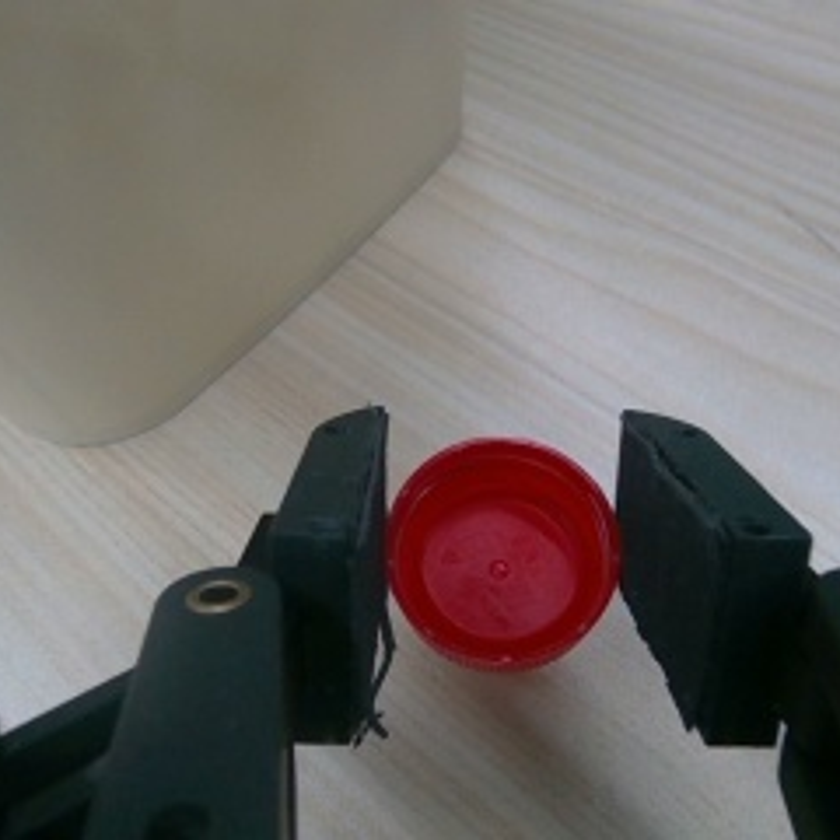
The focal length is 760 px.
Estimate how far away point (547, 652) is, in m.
0.089
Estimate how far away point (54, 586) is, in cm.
14.0
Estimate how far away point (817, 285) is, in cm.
17.1
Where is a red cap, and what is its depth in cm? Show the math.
Pixel: (502, 533)
Endpoints: (504, 439), (504, 666)
Size in pixels = 666 - 439 = 227 px
Physical size: about 2.8 cm
Distance from the camera = focal length * physical size / size in pixels = 760 * 2.8 / 227 = 9.4 cm
